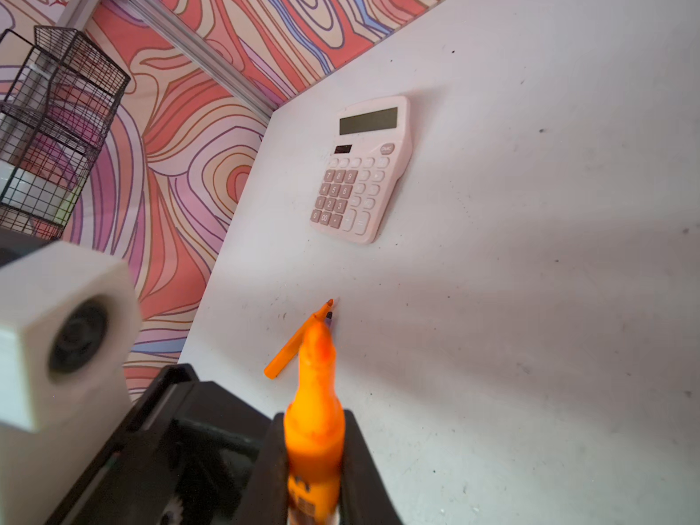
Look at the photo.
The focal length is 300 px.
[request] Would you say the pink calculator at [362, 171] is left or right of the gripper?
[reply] Right, judging by the image.
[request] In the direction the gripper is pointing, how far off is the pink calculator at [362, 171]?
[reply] The pink calculator at [362, 171]: 27.9 cm.
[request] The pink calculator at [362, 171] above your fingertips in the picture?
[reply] Yes.
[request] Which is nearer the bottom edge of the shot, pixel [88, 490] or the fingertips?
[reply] Pixel [88, 490] is closer to the bottom edge than the fingertips.
